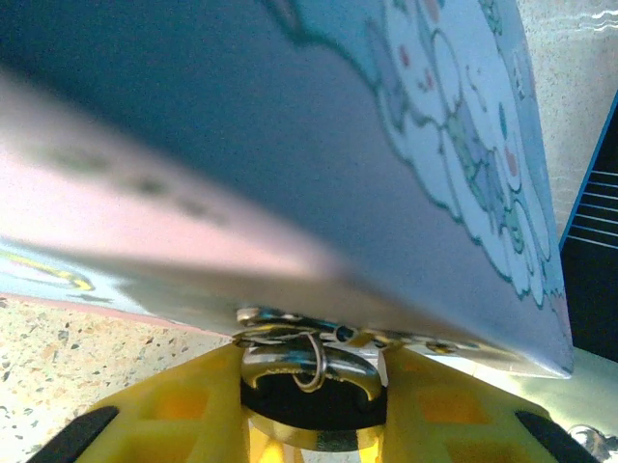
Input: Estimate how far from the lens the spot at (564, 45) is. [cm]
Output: 35.7 cm
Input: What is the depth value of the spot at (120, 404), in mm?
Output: 65 mm
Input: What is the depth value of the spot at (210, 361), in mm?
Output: 79 mm
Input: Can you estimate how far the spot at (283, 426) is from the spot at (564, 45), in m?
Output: 0.435 m
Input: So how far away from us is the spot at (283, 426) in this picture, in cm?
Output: 7.5 cm
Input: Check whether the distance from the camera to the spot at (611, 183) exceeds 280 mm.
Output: yes
